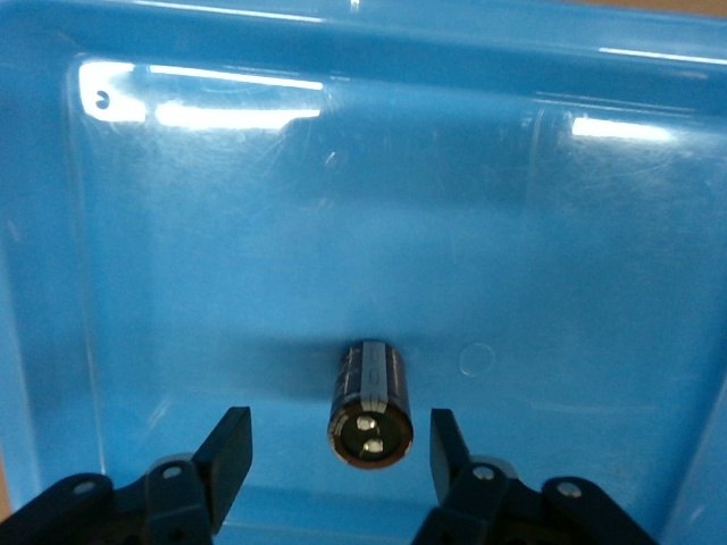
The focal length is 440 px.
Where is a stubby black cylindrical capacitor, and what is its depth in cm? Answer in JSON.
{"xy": [369, 426], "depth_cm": 15.2}
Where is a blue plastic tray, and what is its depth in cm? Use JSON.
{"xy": [248, 187], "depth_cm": 17.4}
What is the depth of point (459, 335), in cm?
19.2
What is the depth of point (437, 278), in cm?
18.5
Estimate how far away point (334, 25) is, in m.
0.132
